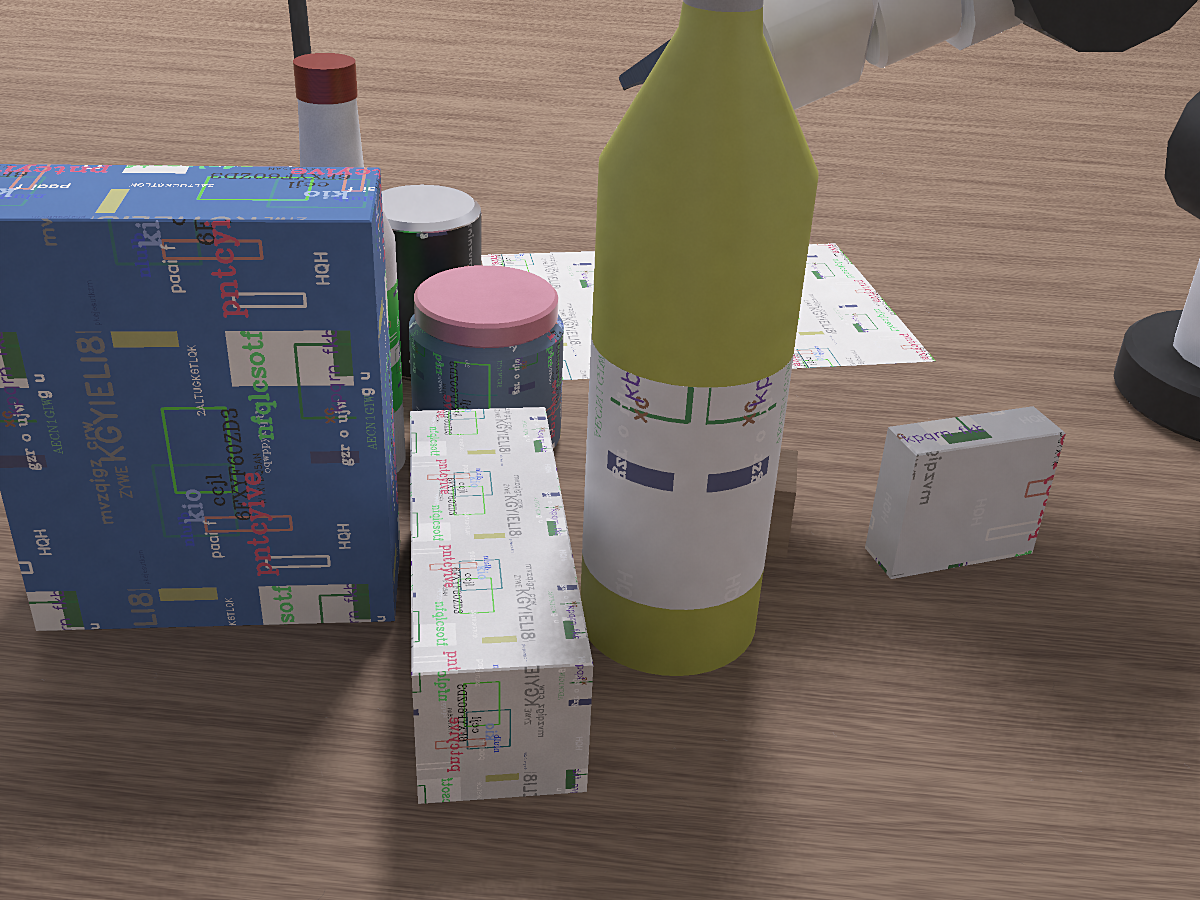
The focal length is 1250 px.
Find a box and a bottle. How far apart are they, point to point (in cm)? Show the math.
Box: pixel (494, 611), depth ≈ 50.8 cm
Bottle: pixel (692, 345), depth ≈ 49.3 cm
Gap in the image plane ≈ 13.4 cm
Depth gap = 50.8 − 49.3 = 1.5 cm
Straight-line distance = √(gap in the image plane² + depth gap²) = √(13.4² + 1.5²) = 13.5 cm
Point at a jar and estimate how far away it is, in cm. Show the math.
Location: (487, 342)
Edges: (410, 353), (562, 357)
Apparent span = √((562 − 410)² + (357 − 353)²) = 152 px
Real span ≈ 8.5 cm
Depth = focal length × real span ÷ apparent span = 1250 × 8.5 ÷ 152 = 69.9 cm
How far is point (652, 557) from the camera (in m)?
0.55
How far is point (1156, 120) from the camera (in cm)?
138.7
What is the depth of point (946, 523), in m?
0.65
